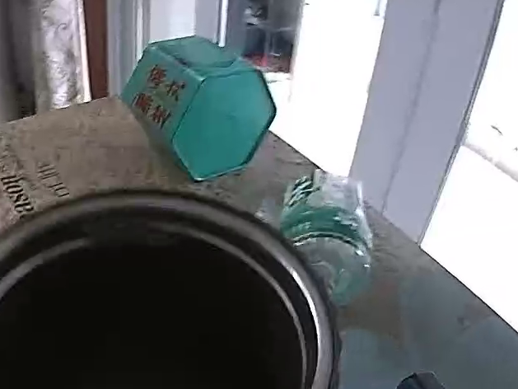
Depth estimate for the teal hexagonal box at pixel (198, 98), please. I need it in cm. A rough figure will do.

Around 38cm

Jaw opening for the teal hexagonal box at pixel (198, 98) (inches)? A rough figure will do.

Around 4in

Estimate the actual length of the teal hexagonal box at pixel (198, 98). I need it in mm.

Around 134mm

